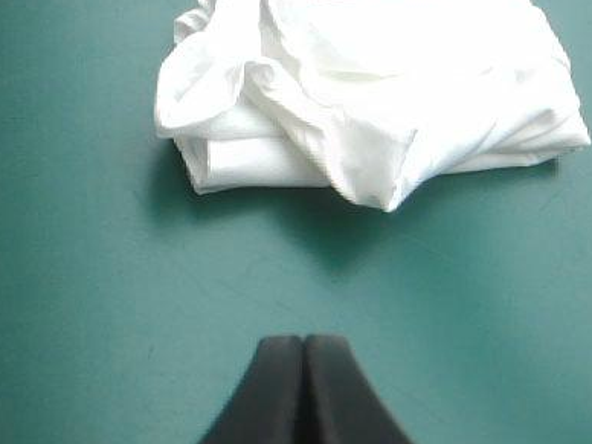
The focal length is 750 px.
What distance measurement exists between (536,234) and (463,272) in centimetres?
5.9

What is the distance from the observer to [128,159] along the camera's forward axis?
426 millimetres

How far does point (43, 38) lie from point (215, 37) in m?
0.115

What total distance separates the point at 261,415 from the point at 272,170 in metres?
0.329

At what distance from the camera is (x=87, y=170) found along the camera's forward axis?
16.45 inches

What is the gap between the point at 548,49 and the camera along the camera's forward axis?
48.3 centimetres

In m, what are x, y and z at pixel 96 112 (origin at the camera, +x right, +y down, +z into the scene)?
(-0.115, -0.064, 0.434)

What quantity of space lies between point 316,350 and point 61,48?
38.7 cm

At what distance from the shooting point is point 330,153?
0.401 meters

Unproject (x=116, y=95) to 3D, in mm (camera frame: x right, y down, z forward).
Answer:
(-105, -75, 442)

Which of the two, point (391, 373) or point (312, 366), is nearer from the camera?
point (312, 366)

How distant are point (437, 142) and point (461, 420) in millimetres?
149

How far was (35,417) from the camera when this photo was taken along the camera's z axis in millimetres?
359

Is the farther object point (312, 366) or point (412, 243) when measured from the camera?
point (412, 243)

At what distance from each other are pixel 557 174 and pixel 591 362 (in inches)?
4.80

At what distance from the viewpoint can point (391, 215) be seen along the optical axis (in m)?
0.445

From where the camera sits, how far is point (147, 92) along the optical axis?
448 mm

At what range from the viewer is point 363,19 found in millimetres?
454

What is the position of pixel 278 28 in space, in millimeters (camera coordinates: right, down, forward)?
(-10, -111, 427)

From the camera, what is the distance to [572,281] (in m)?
0.452

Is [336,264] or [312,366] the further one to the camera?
[336,264]
